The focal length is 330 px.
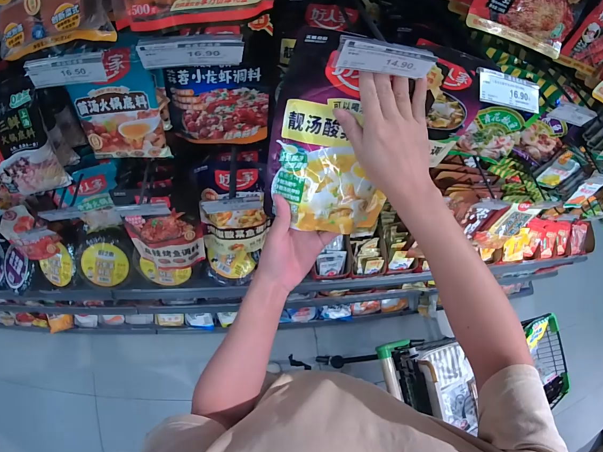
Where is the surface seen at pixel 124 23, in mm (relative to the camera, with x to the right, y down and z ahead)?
(-173, -191, 232)

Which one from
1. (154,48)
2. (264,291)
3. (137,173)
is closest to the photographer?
(154,48)

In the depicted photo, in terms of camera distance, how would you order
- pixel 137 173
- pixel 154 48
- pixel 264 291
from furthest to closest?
1. pixel 137 173
2. pixel 264 291
3. pixel 154 48

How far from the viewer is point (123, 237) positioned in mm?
853

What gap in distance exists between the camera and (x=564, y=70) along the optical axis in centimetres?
49.7

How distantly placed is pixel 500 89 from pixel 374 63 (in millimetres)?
157

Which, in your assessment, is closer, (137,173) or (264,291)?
(264,291)

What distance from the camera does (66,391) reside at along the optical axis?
3.852 ft

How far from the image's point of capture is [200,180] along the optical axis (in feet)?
2.04

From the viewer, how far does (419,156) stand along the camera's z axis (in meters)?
0.36

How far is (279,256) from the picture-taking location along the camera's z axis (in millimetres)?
441

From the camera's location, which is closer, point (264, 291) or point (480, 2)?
point (480, 2)

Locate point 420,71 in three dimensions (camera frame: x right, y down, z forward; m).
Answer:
(0.127, -0.174, 0.318)

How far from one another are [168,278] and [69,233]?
1.219ft

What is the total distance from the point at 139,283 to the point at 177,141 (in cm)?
51.7

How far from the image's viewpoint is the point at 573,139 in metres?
0.62

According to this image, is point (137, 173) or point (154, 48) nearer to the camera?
point (154, 48)

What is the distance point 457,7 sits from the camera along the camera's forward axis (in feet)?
0.94

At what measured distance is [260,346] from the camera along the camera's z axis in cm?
44.8

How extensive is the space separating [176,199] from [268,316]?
31.8 centimetres

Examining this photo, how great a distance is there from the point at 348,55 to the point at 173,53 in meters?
0.17

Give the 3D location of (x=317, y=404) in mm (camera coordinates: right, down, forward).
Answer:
(15, 222, 366)

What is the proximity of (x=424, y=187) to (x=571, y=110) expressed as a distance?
0.940 ft
